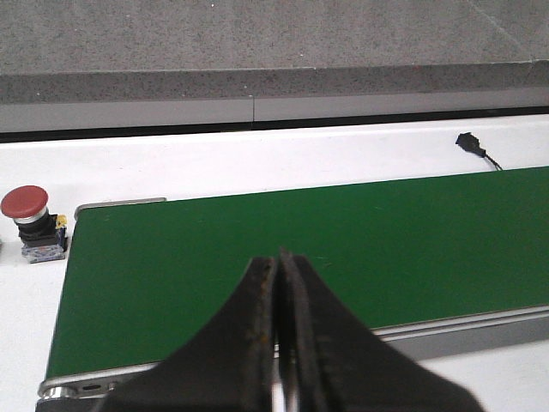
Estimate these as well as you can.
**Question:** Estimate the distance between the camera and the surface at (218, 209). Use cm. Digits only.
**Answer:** 38.6

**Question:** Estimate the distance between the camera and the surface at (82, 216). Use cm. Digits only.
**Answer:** 37.2

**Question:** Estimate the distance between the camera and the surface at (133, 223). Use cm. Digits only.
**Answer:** 37.0

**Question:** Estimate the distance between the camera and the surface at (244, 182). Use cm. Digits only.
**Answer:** 50.9

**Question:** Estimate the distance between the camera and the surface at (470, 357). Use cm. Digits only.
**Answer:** 36.6

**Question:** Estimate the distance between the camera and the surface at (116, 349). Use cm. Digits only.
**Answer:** 29.0

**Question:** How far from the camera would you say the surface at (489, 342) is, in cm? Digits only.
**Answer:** 35.9

